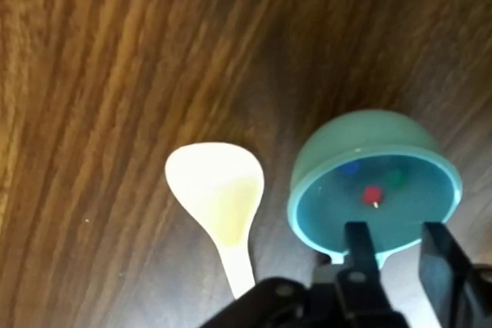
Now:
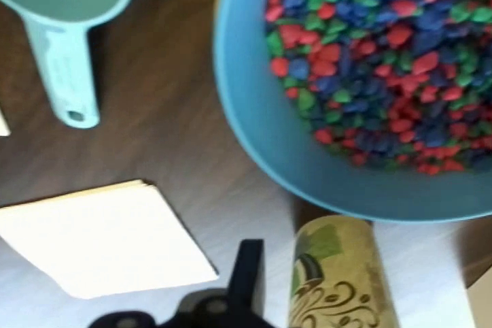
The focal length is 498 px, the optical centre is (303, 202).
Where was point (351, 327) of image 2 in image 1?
out of view
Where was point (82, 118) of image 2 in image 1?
hidden
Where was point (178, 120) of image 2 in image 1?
hidden
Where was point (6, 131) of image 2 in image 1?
out of view
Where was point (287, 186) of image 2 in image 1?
out of view
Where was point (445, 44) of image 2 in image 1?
out of view
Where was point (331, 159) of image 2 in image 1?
out of view
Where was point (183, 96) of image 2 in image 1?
hidden
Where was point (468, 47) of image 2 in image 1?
out of view
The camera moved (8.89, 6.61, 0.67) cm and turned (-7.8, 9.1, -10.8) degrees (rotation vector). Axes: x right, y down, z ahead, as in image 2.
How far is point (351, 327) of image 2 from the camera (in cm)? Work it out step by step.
Same point in image 1: out of view, so can't triangulate
Depth ≈ 29.1 cm
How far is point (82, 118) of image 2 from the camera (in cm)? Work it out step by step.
Same point in image 1: hidden, so can't triangulate
Depth ≈ 26.5 cm
